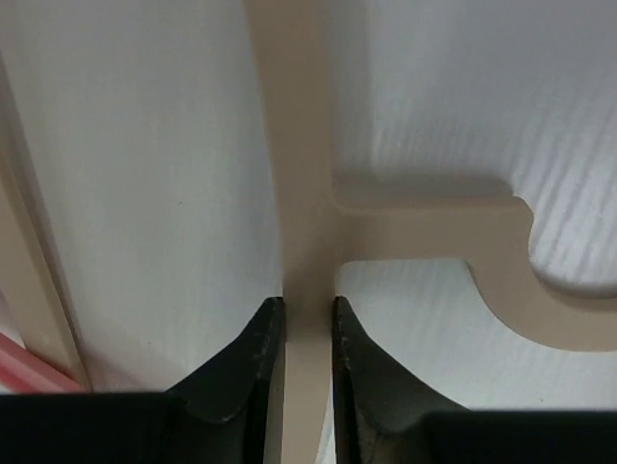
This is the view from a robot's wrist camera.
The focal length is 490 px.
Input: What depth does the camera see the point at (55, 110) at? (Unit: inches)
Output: 5.6
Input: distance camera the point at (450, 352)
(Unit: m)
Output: 0.156
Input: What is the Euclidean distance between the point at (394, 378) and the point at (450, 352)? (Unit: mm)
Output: 78
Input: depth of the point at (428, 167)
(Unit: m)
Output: 0.133
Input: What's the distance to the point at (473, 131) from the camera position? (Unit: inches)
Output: 5.0
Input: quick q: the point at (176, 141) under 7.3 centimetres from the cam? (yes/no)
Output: no
